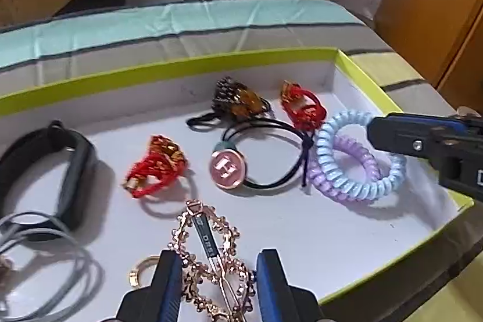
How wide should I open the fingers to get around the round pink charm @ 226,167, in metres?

0.019 m.

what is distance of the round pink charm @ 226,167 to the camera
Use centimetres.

18.4 cm.

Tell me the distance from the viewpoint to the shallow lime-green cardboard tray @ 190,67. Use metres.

0.212 m.

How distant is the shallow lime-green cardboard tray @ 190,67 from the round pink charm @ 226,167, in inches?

2.8 in.

